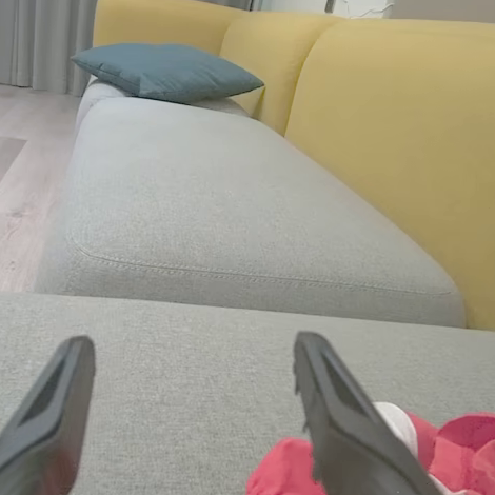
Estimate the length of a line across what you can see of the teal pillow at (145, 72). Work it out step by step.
Physical span ~ 55.6 cm
Opposite edges: (85, 71), (252, 75)
Span in the image = sqrt((252 - 85)**2 + (75 - 71)**2) = 167 px
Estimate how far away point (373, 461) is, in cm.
7.4
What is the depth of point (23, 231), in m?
1.40
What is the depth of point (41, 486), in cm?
7.4
